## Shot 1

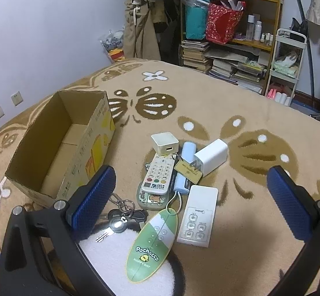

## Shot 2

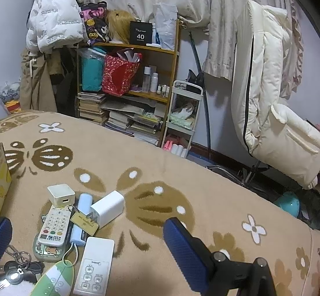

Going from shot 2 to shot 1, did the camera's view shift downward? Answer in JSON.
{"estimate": "yes"}
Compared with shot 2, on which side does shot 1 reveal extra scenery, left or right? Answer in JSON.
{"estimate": "left"}
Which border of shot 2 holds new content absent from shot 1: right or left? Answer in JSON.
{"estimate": "right"}
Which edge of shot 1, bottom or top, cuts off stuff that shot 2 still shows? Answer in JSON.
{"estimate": "top"}
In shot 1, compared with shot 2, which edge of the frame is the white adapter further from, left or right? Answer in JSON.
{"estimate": "left"}
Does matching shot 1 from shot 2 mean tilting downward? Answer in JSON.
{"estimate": "yes"}
